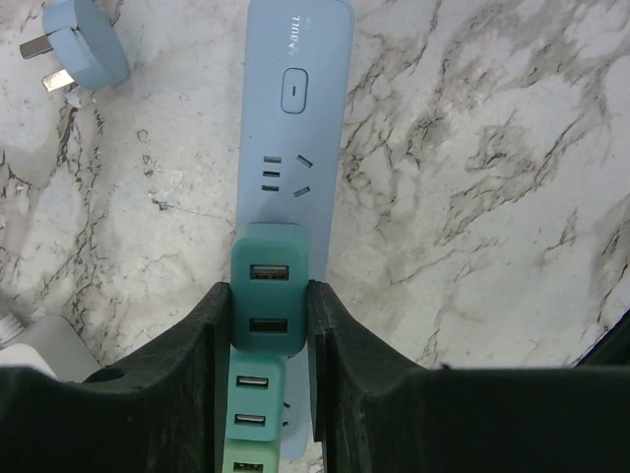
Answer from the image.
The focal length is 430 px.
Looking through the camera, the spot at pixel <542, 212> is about 230 mm away.
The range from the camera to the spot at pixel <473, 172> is 222 mm.
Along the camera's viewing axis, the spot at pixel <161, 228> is 222 mm out.
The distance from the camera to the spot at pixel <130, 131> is 209 mm.
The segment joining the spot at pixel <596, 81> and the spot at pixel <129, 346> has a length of 282 mm.
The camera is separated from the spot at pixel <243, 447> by 172 mm.
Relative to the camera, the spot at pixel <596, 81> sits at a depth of 213 mm.
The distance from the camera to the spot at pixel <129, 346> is 240 mm.
